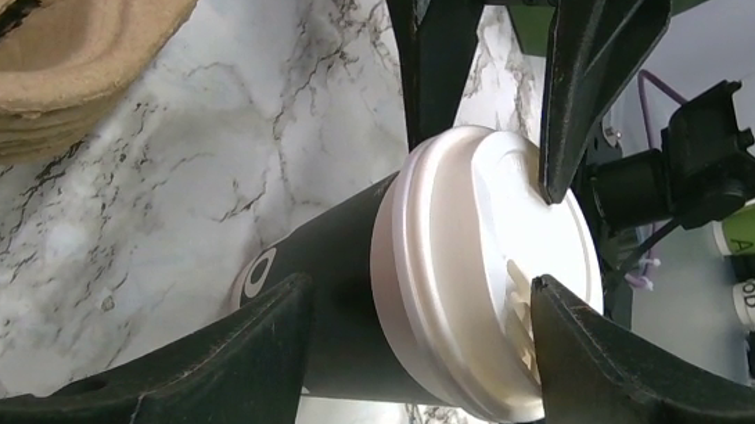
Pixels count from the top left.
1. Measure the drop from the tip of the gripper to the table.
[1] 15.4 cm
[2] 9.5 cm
[2] 9.5 cm
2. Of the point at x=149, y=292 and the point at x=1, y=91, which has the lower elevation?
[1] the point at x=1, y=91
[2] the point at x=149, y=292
[2] the point at x=149, y=292
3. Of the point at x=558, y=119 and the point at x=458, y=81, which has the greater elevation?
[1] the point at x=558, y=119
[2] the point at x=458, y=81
[1] the point at x=558, y=119
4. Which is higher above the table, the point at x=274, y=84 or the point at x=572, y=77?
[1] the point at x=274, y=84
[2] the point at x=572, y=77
[2] the point at x=572, y=77
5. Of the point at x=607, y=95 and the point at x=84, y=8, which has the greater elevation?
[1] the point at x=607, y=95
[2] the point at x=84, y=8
[1] the point at x=607, y=95
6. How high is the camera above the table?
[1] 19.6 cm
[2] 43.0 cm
[1] 19.6 cm
